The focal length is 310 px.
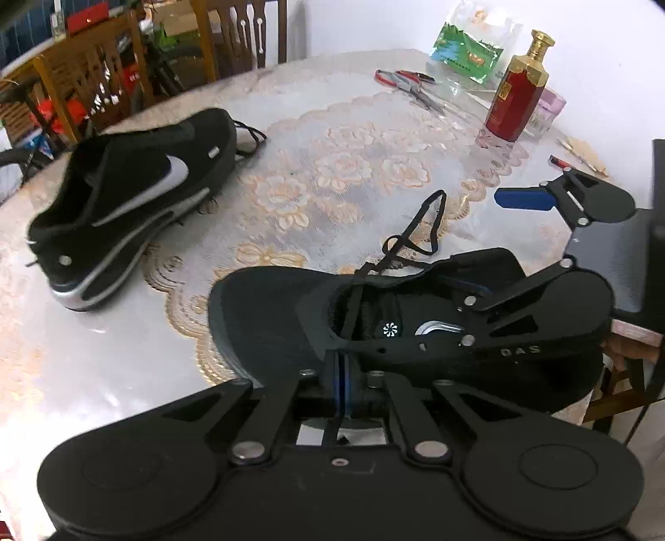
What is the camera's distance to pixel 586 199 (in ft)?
0.510

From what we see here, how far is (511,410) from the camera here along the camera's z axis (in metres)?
0.072

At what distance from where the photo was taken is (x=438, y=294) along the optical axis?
7.56 inches

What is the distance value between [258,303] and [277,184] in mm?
199

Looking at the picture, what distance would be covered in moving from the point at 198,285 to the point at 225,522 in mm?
255

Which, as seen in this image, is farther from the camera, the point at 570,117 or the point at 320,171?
the point at 570,117

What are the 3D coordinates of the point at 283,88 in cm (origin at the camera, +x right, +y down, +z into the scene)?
(-10.9, -37.4, 49.9)

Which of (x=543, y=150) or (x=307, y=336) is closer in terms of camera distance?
(x=307, y=336)

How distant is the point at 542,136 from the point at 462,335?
726mm

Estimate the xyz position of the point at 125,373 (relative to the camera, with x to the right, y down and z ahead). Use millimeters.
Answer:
(-183, 75, 209)

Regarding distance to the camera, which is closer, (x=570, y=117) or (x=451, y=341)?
(x=451, y=341)

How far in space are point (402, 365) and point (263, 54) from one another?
131.2 cm

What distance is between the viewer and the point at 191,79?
1.089 meters

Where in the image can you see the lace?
[352, 310]

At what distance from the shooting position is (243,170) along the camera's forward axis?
1.162 feet

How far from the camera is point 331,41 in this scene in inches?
39.39

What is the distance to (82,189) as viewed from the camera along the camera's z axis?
0.203 meters

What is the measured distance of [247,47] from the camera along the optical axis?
964mm
